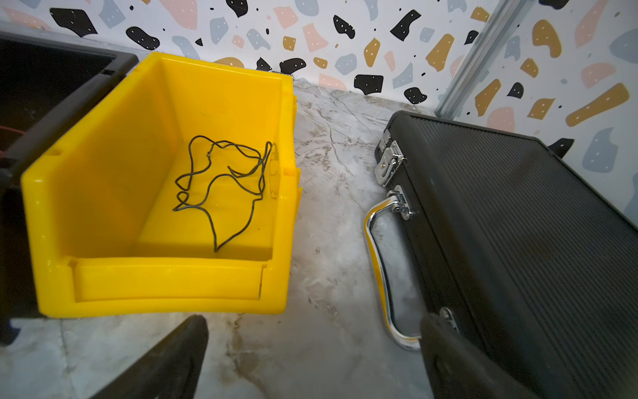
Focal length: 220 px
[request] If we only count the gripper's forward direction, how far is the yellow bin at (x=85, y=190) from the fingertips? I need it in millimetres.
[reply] About 43 millimetres, forward only.
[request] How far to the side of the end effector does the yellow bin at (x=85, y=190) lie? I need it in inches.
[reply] 4.8 inches to the left.
